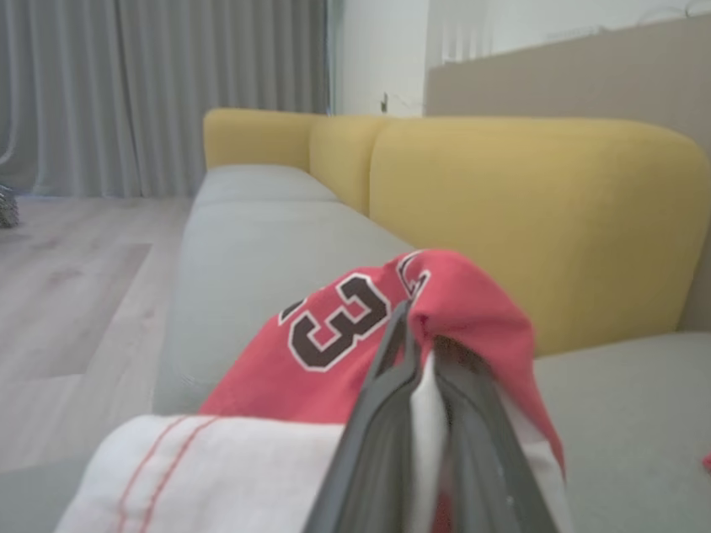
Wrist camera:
the yellow backrest at pixel (541,209) depth	67.7 cm
camera-nearest of the point at (645,505) and the point at (499,109)	the point at (645,505)
range the point at (614,39) to the yellow backrest at pixel (541,209)	51.4 cm
Euclidean the point at (210,97)–the point at (189,132)	31.3 cm
depth reading for the point at (102,342)	129.6 cm
